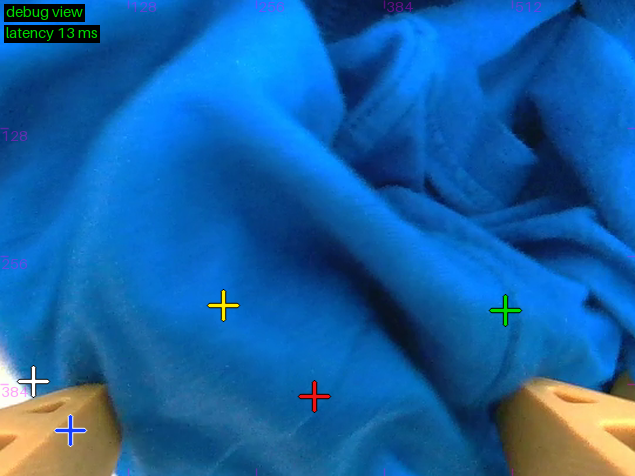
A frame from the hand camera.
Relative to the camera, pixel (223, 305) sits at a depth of 7.3 centimetres.
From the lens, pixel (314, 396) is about 7.5 centimetres away.
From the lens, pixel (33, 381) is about 9.0 centimetres away.
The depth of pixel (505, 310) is 7.8 centimetres.
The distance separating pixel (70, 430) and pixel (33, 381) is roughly 2.2 centimetres.
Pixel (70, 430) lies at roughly 7.5 centimetres from the camera.
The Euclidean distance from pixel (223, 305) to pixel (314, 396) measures 2.1 centimetres.
